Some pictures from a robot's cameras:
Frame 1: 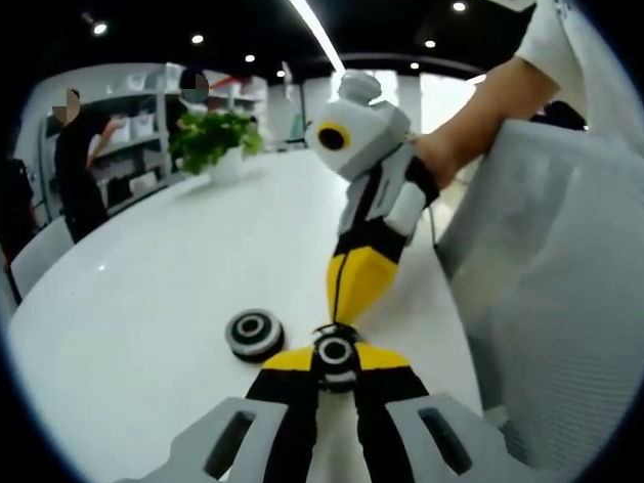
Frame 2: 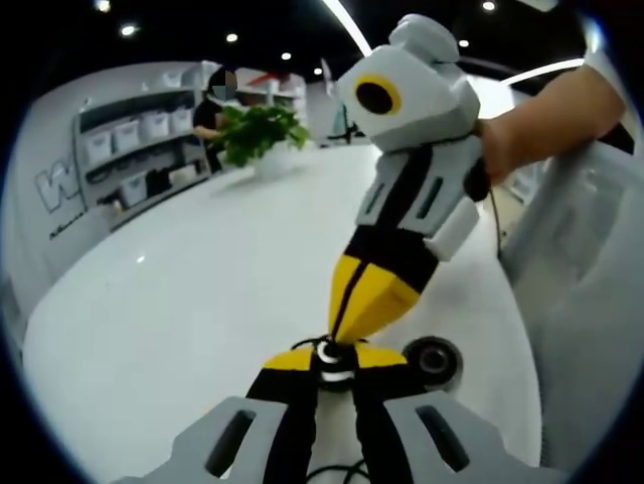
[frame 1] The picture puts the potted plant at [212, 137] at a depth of twenty-four inches.
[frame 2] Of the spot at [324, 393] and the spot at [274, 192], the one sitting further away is the spot at [274, 192].
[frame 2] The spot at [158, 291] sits eight inches from the camera.
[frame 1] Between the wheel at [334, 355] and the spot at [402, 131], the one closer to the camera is the wheel at [334, 355].
